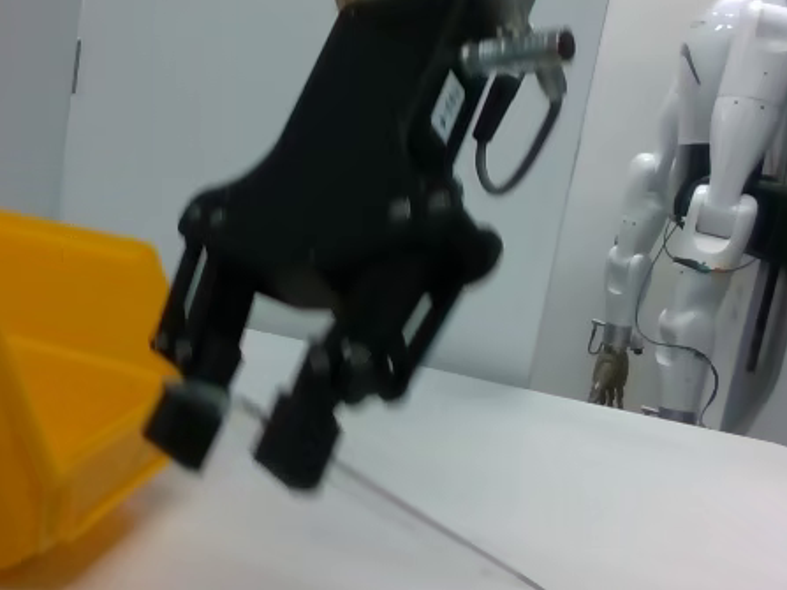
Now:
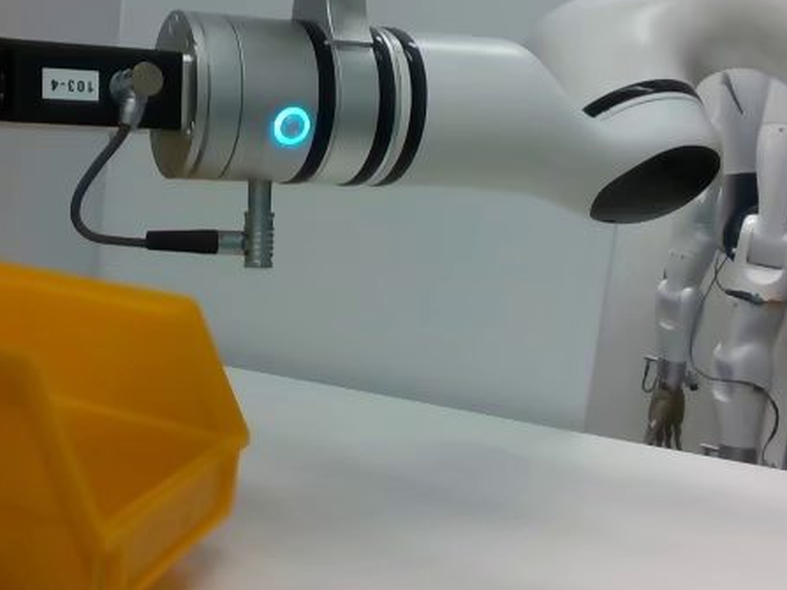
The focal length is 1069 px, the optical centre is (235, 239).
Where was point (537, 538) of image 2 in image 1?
[477, 487]
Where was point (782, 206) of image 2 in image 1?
[733, 178]
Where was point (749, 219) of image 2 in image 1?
[700, 189]
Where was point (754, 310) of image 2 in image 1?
[700, 278]
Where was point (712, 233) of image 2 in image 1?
[663, 201]
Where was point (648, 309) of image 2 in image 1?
[598, 274]
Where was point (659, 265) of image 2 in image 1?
[611, 231]
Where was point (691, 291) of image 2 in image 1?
[640, 258]
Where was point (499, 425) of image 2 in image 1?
[446, 379]
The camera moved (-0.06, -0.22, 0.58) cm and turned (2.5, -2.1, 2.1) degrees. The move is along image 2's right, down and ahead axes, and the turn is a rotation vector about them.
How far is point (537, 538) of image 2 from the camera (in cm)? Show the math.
In image 1: (477, 487)
Lens distortion: small
Without the rotation = (477, 487) rotated by (-2.5, 2.1, -2.1) degrees = (531, 529)
Parallax in y = 529 - 538 = -9 px, too small to triangulate
Estimated depth ≈ 57.5 cm
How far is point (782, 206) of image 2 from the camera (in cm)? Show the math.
In image 1: (733, 178)
Lens distortion: small
Without the rotation = (733, 178) rotated by (-2.5, 2.1, -2.1) degrees = (779, 205)
Parallax in x = 779 - 782 = -3 px, too small to triangulate
Estimated depth ≈ 177.9 cm
